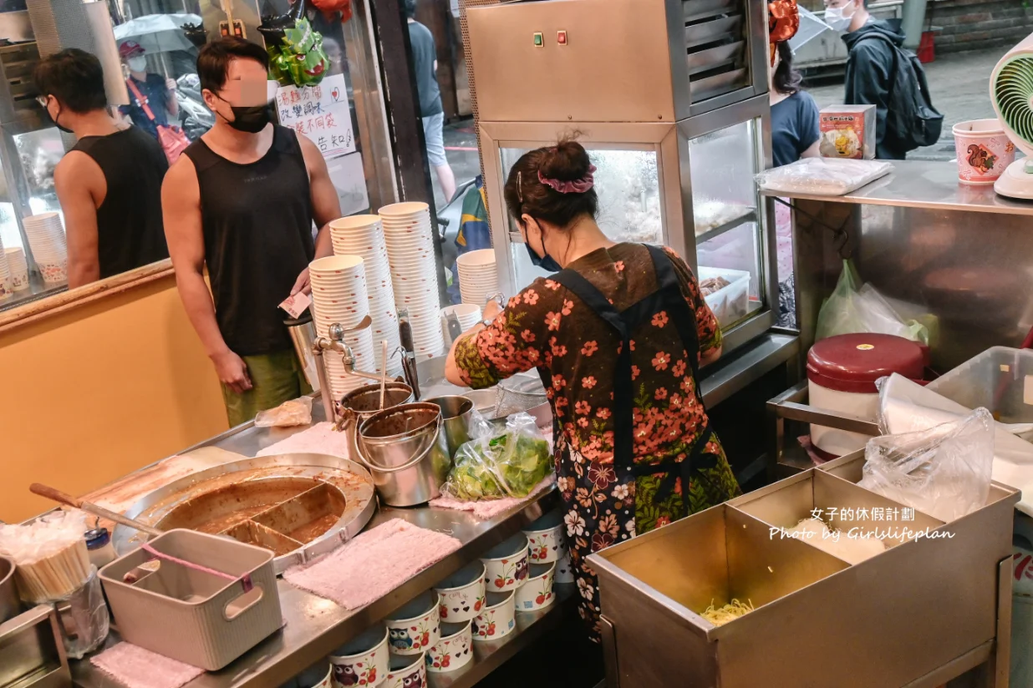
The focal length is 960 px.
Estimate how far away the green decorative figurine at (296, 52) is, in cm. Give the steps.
Edge pixels: (304, 16), (304, 87)
Actual span ~ 28.9 cm
Apparent span = 87 - 16 = 71 px
Depth = focal length * actual span / apparent span = 960 * 28.9 / 71 = 390.8 cm
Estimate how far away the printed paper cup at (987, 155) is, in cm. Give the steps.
Edge pixels: (983, 119), (983, 184)
Actual span ~ 17.7 cm
Apparent span = 184 - 119 = 65 px
Depth = focal length * actual span / apparent span = 960 * 17.7 / 65 = 261.4 cm
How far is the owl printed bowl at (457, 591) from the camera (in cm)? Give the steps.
Edge pixels: (469, 563), (469, 621)
Actual span ~ 12.5 cm
Apparent span = 621 - 563 = 58 px
Depth = focal length * actual span / apparent span = 960 * 12.5 / 58 = 206.9 cm
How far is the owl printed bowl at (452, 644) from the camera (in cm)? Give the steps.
Edge pixels: (447, 622), (447, 672)
Actual span ~ 10.6 cm
Apparent span = 672 - 622 = 50 px
Depth = focal length * actual span / apparent span = 960 * 10.6 / 50 = 203.5 cm
